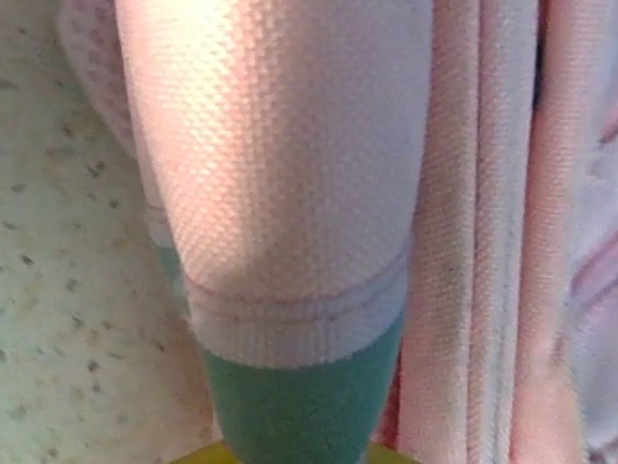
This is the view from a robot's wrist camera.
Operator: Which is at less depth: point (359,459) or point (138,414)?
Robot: point (359,459)
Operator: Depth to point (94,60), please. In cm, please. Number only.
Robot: 12.0
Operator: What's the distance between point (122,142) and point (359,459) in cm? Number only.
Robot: 8.4
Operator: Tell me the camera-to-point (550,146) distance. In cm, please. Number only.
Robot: 12.4
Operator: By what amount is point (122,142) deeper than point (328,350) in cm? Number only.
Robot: 7.1
